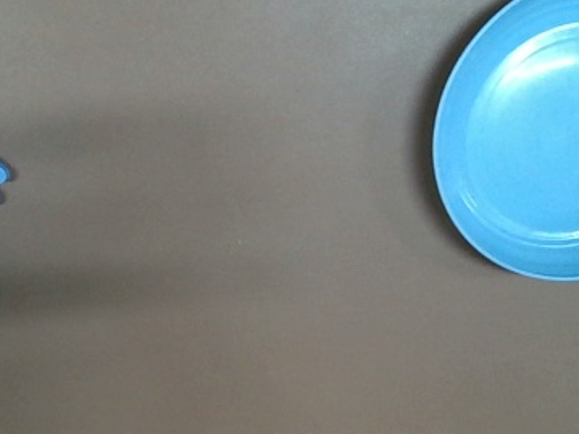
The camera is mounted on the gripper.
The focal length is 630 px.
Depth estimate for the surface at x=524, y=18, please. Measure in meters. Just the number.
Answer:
0.417
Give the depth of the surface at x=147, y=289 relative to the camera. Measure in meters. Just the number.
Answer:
0.451
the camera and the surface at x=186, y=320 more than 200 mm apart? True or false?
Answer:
true
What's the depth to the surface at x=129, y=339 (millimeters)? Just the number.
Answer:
459
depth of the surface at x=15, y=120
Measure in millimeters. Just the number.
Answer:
415
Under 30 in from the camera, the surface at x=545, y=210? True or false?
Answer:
true
